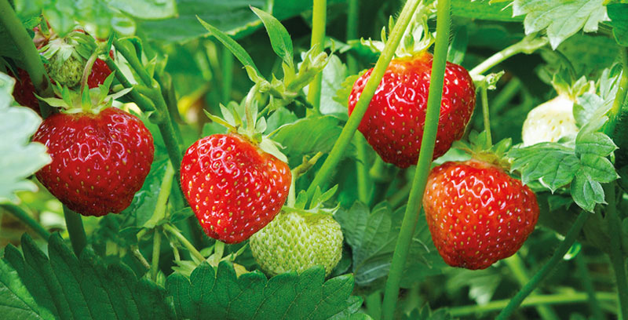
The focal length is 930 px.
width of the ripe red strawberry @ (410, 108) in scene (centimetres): 3.6
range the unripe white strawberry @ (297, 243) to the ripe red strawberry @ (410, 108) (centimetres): 5.1
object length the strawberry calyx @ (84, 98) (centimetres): 2.5
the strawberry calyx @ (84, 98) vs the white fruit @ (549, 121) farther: white fruit
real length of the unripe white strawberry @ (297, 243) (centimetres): 2.6
